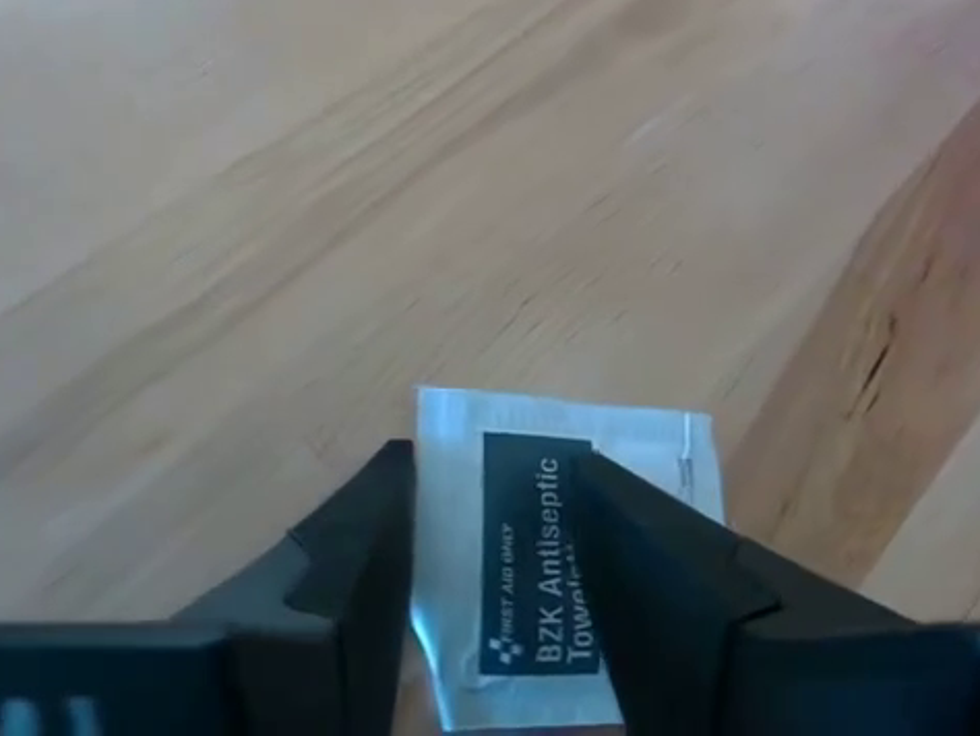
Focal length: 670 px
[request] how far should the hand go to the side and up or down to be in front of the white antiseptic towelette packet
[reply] 2mm to the left, 7mm down
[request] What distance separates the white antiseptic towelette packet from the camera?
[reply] 90mm
